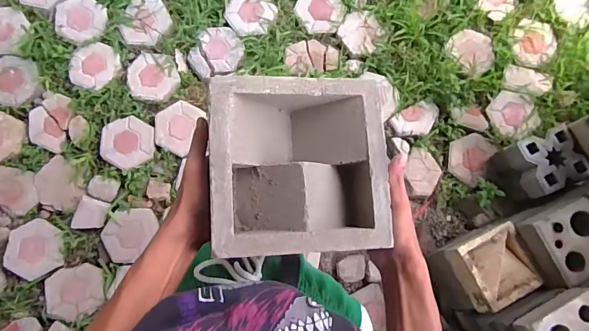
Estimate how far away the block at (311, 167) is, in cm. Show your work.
Opposite edges: (209, 167), (388, 167)
Physical size ≈ 20.8 cm
Size in pixels = 388 − 209 = 179 px
Focal length ≈ 410 px
Distance = focal length × physical size / size in pixels = 410 × 20.8 / 179 = 47.6 cm
